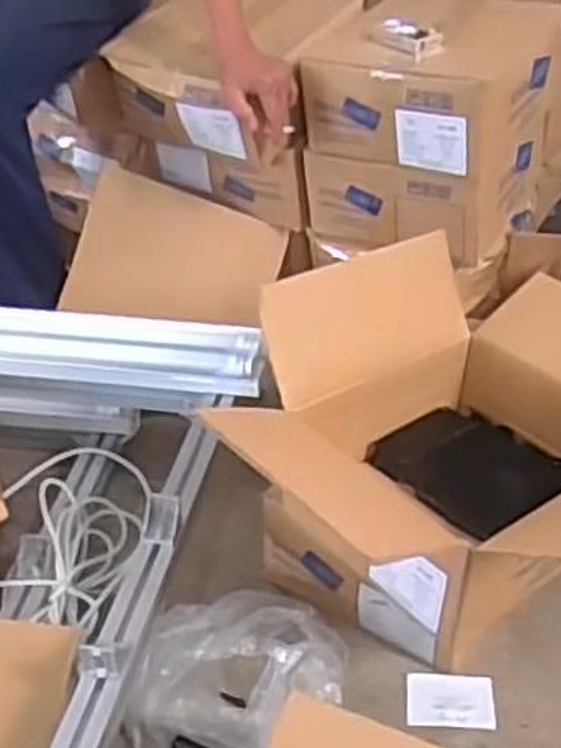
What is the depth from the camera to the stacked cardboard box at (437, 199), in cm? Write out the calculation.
Opposite edges: (308, 214), (535, 185)
True size across the line of sight ≈ 36.8 cm
Size in the image = √((535 − 308)² + (214 − 185)²) = 229 px
Focal length ≈ 930 px
Distance from the camera = focal length × true size / size in the image = 930 × 36.8 / 229 = 149.4 cm
